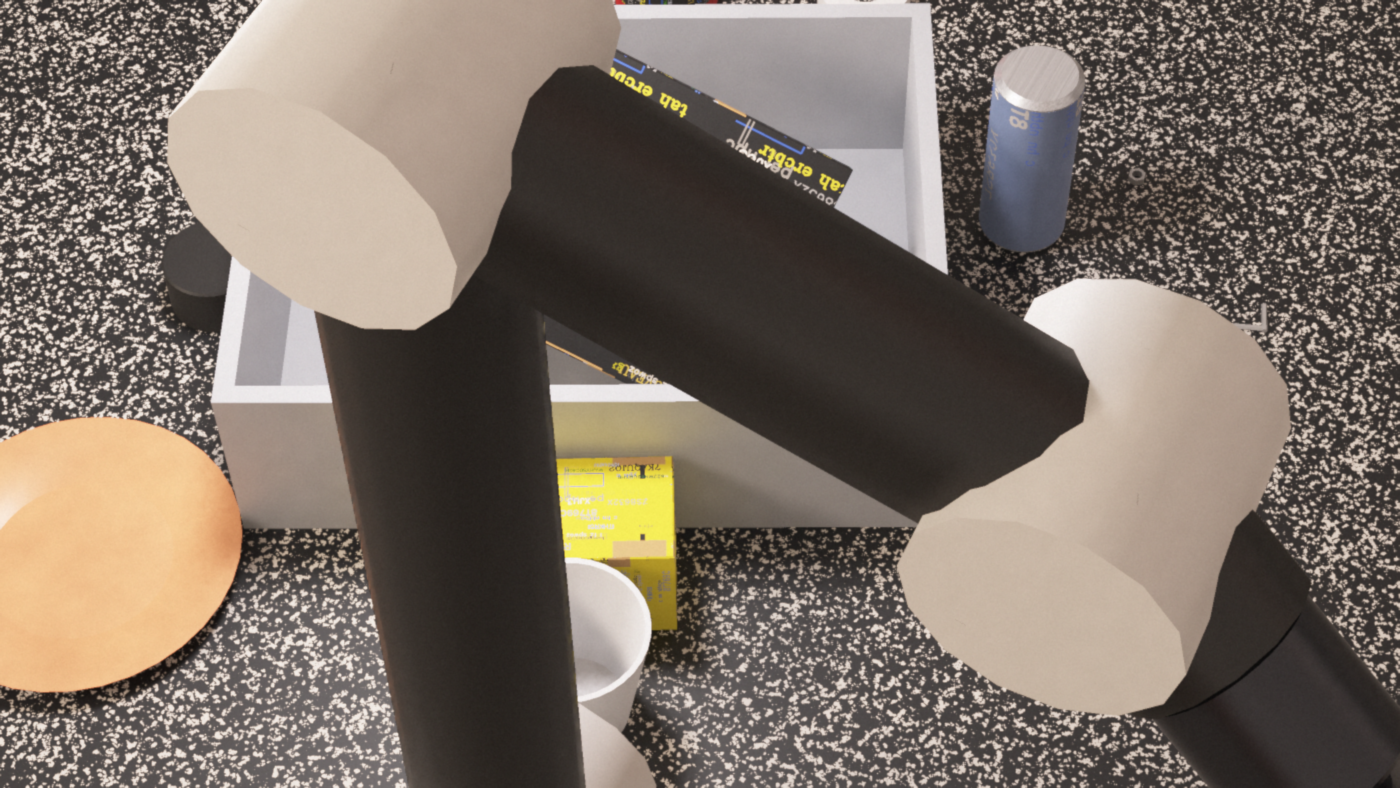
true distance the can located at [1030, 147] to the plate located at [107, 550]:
1.9 ft
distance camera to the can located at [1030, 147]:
5.2 ft
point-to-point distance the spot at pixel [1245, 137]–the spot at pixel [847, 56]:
0.9 ft
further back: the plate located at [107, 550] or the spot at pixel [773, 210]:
the plate located at [107, 550]
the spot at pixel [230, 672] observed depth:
4.8 ft
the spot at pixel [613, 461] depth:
4.8 ft
